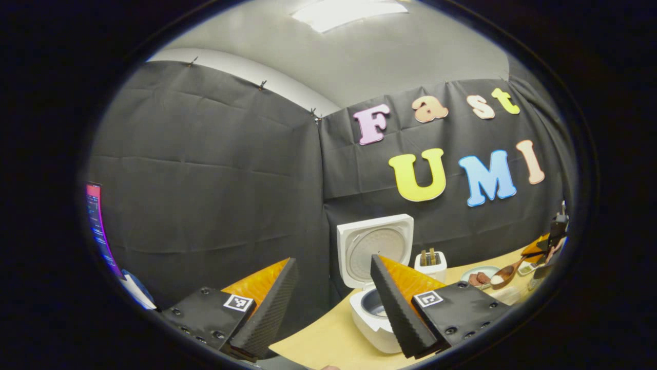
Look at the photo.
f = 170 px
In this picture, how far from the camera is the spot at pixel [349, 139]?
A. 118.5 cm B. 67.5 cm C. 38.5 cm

A

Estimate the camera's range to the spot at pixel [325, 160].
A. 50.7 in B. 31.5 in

A

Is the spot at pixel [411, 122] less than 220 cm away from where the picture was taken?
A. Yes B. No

A

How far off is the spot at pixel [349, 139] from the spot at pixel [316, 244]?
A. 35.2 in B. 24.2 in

A

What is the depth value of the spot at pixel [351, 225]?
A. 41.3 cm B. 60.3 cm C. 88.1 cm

A

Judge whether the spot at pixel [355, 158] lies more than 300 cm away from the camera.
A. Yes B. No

B

